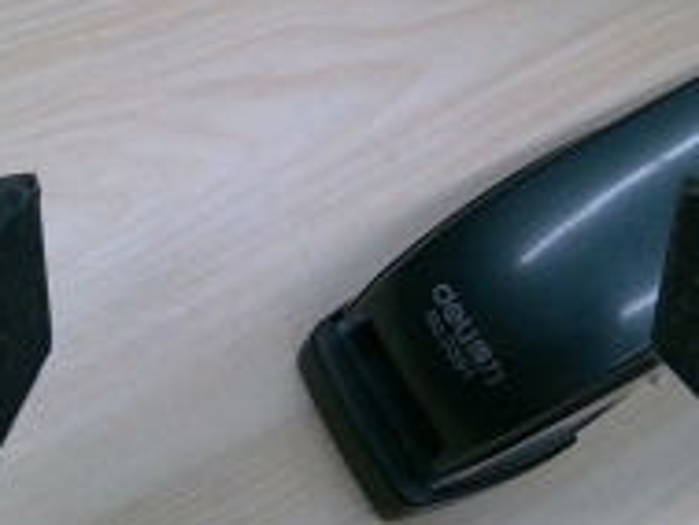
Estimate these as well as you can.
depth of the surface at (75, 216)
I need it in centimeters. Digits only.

19.6

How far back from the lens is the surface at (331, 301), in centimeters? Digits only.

20.0

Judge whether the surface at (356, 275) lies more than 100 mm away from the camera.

Yep

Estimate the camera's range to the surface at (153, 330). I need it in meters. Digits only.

0.188

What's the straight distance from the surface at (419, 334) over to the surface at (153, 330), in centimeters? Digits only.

6.5

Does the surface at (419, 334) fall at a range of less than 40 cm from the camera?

Yep

